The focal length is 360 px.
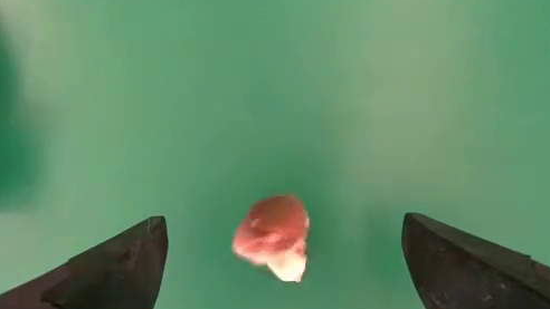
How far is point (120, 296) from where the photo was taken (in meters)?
0.07

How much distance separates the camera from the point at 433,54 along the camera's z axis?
16.1cm

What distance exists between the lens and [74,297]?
0.188 ft

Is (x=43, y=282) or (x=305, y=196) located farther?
(x=305, y=196)

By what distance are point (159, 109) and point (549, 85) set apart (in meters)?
0.17

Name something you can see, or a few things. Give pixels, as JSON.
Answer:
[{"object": "mushroom", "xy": [272, 237]}]

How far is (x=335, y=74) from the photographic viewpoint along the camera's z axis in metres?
0.17

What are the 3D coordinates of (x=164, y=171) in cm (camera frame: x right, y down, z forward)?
(-5.3, 0.8, 17.0)

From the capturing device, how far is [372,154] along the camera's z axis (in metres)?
0.16

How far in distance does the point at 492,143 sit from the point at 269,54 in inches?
4.02

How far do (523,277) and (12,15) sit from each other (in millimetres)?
232

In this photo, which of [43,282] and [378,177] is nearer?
[43,282]

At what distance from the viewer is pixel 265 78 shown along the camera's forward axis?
6.65 inches

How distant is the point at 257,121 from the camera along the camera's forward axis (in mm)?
168

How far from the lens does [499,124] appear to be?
15.8 centimetres

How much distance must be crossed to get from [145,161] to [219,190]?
3.9 centimetres

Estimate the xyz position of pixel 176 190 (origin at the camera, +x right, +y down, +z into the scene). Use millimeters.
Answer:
(-47, 17, 169)
